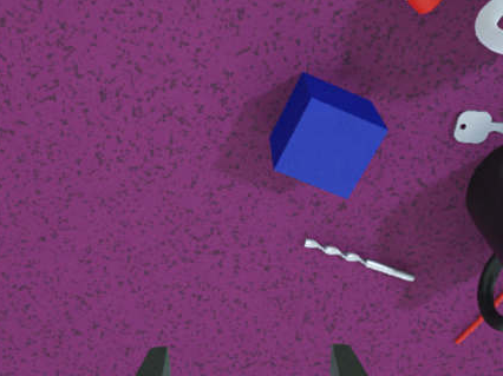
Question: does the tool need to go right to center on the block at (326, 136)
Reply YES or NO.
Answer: YES

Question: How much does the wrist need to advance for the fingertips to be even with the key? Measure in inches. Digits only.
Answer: 10.2

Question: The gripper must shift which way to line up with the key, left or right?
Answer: right

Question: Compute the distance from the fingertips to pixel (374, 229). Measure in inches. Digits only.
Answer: 12.1

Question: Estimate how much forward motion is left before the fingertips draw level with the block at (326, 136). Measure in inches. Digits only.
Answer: 8.5

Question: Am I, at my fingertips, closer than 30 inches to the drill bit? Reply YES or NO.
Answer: YES

